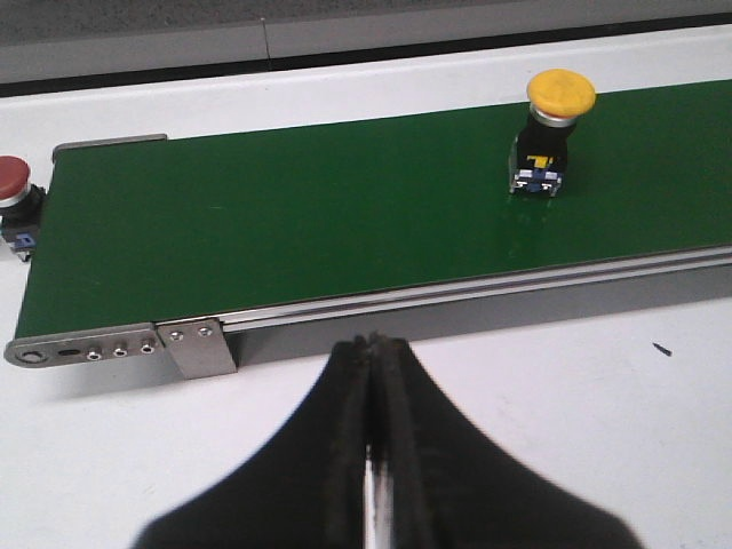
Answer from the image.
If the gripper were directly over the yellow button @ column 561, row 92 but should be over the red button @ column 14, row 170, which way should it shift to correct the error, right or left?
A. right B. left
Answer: B
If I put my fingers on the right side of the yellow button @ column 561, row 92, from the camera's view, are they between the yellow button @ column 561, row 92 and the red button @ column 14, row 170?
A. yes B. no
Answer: B
